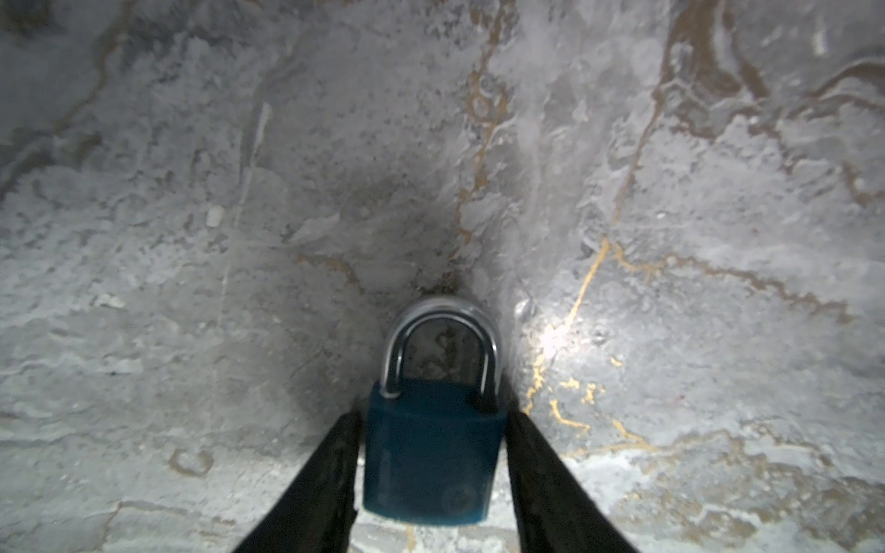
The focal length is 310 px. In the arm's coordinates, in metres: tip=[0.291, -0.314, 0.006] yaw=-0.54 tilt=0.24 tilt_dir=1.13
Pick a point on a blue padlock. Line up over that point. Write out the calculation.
Blue padlock: at (427, 459)
Where the gripper would land: (432, 437)
Gap right in the image ≈ -0.001 m
Gap up in the image ≈ 0.004 m
Image right, in the arm's axes = (cos(yaw), sin(yaw)) = (cos(-0.54), sin(-0.54)) = (0.858, -0.514)
Image up, in the arm's axes = (-sin(yaw), cos(yaw)) = (0.514, 0.858)
Move = gap right · image right + gap up · image up = -0.001 · (0.858, -0.514) + 0.004 · (0.514, 0.858) = (0.001, 0.004) m
Target = tip + move = (0.291, -0.314) + (0.001, 0.004) = (0.292, -0.310) m
Length of the move = √(0.001² + 0.004²) = 0.004 m
Lined up to begin with (within 0.02 m)? 0.004 < 0.02, so yes
